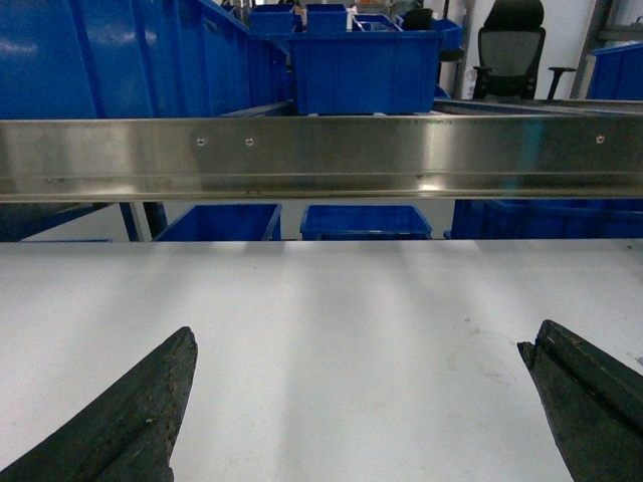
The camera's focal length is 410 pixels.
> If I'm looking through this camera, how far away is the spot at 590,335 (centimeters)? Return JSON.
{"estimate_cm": 41.1}
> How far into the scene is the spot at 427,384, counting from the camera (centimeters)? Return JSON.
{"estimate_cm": 35.6}
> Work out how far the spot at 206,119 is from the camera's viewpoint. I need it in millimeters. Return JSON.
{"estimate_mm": 460}
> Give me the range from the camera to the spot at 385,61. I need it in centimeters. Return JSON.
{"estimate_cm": 90.2}
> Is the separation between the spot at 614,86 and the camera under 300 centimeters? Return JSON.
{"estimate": true}
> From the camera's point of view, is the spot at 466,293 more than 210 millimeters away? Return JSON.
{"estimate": true}
